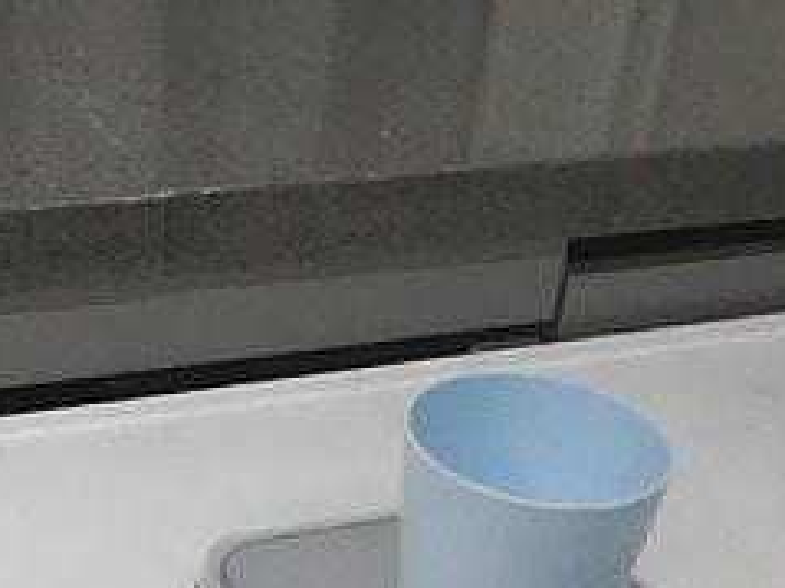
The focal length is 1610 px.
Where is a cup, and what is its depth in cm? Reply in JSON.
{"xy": [533, 471], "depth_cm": 49.3}
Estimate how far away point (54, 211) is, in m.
0.628
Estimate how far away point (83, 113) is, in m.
0.726
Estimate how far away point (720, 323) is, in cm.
81.5
